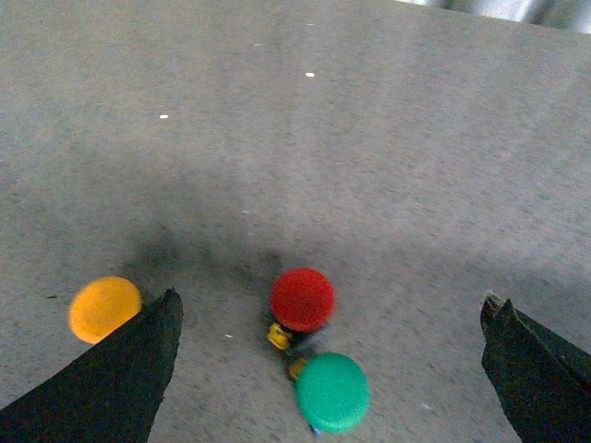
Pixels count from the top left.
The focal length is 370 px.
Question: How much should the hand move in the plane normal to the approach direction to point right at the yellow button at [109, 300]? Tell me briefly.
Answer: Shift 11.7 cm left and 7.5 cm down.

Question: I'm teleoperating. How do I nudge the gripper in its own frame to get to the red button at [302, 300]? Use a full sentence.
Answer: It's 0.5 cm left, 6.9 cm down and 8.0 cm forward in the gripper's frame.

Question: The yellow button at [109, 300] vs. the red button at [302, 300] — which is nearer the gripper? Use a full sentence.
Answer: If you compare the yellow button at [109, 300] and the red button at [302, 300], the one nearest the gripper jaws is the red button.

